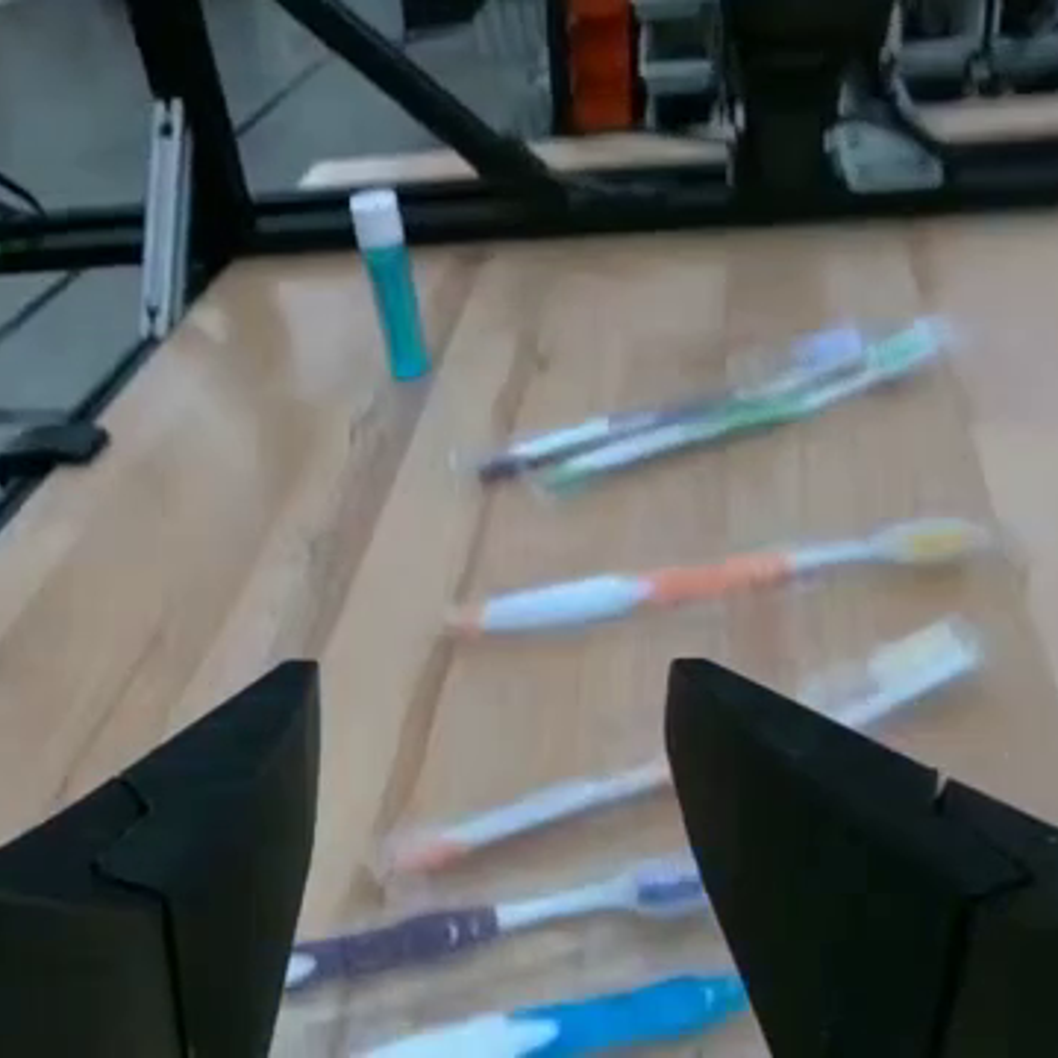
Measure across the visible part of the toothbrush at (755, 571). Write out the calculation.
Actual size ≈ 19.3 cm
Opposite edges: (450, 623), (986, 532)
Size in pixels = √((986 - 450)² + (623 - 532)²) = 544 px
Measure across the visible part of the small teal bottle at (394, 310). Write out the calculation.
Actual size ≈ 9.3 cm
Opposite edges: (371, 193), (408, 377)
Size in pixels = √((408 - 371)² + (377 - 193)²) = 188 px
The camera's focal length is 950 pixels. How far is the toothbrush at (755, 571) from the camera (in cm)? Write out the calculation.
Distance = focal length × actual size / size in pixels = 950 × 19.3 / 544 = 33.7 cm
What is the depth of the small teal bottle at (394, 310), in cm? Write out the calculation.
Distance = focal length × actual size / size in pixels = 950 × 9.3 / 188 = 47.0 cm
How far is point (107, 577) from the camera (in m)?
0.40
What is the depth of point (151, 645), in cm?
36.7
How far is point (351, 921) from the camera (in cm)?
26.3
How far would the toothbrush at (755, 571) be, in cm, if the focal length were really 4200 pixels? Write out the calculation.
Distance = focal length × actual size / size in pixels = 4200 × 19.3 / 544 = 149.0 cm
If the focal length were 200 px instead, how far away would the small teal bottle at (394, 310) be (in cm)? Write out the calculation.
Distance = focal length × actual size / size in pixels = 200 × 9.3 / 188 = 9.9 cm
